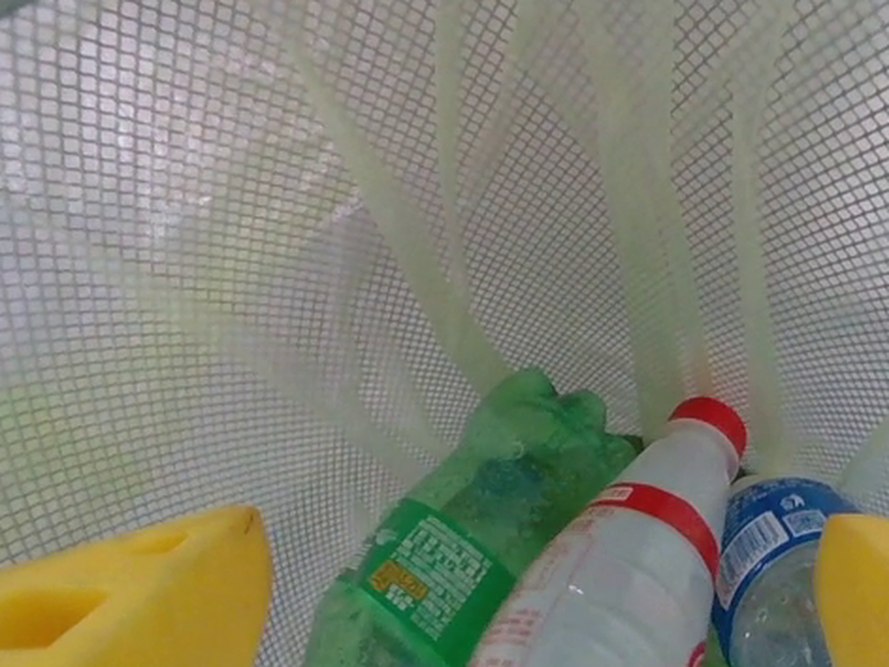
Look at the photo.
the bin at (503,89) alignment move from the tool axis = left: 0.4 inches / up: 1.5 inches
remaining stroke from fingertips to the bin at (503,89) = 4.0 inches
